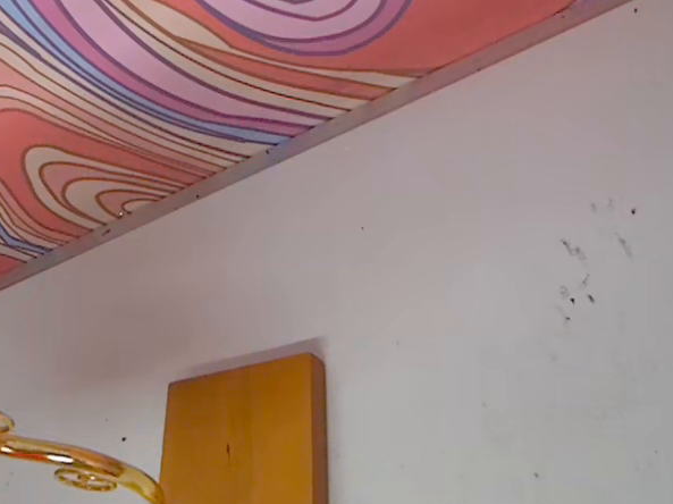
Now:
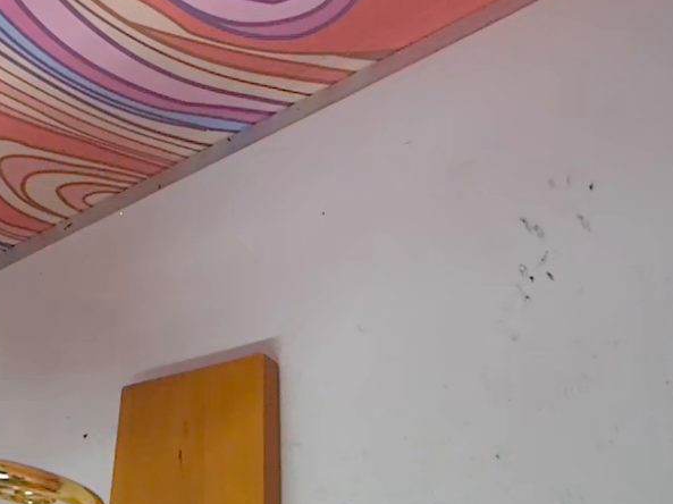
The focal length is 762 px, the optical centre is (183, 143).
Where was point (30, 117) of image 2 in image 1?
[73, 126]
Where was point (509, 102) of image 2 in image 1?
[550, 124]
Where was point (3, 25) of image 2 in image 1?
[52, 37]
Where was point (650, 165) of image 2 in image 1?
out of view
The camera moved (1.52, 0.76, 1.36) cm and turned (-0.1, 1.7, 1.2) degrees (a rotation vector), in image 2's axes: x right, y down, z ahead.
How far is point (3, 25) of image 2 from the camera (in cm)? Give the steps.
Match in image 1: (52, 37)
Lens distortion: small, but non-square pixels can throw off triangulation
Depth: about 60.0 cm
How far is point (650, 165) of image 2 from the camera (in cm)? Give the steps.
Match in image 1: out of view, so can't triangulate
Depth: about 41.9 cm
